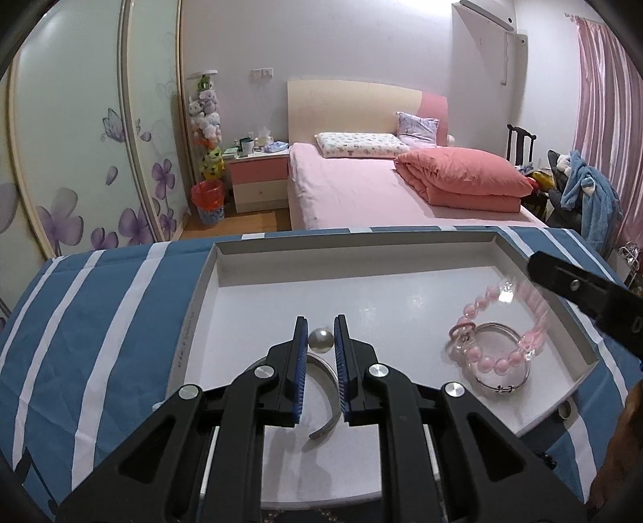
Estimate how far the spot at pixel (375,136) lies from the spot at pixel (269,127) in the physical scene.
Around 87 cm
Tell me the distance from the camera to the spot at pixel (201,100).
Around 140 cm
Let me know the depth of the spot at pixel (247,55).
Around 141 cm
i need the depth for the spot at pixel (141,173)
Around 106 cm
